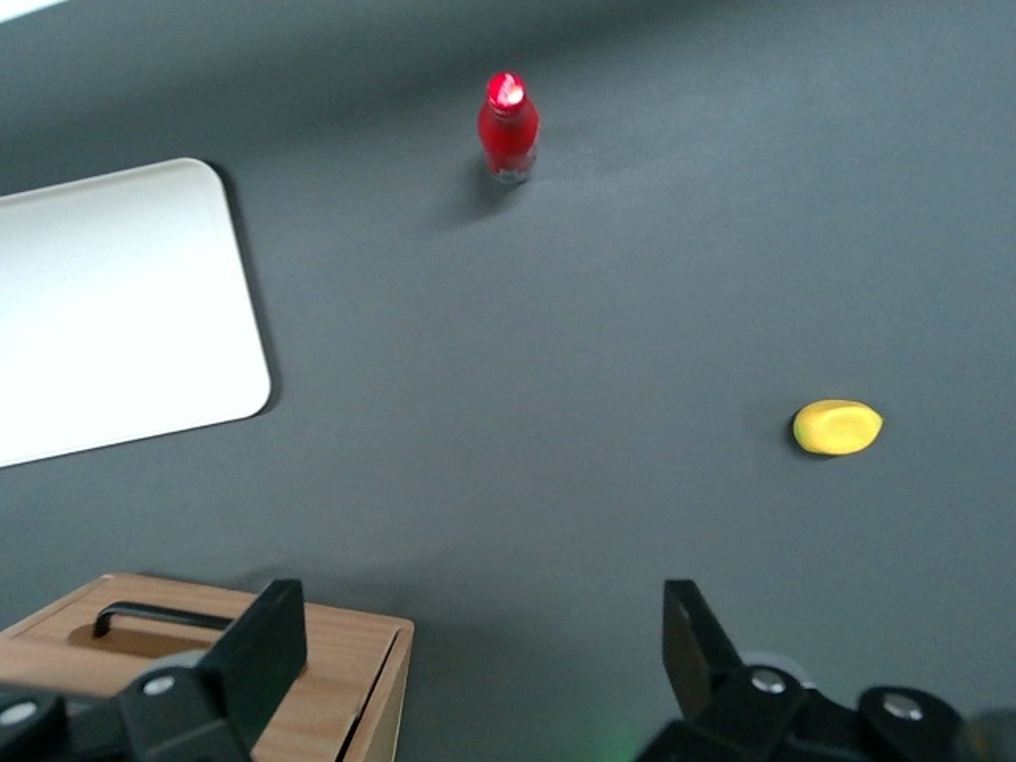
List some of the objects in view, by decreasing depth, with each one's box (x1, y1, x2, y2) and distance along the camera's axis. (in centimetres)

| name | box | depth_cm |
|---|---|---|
| yellow lemon | [794, 400, 883, 456] | 58.8 |
| wooden box | [0, 575, 413, 762] | 48.9 |
| red bottle | [478, 71, 540, 183] | 46.6 |

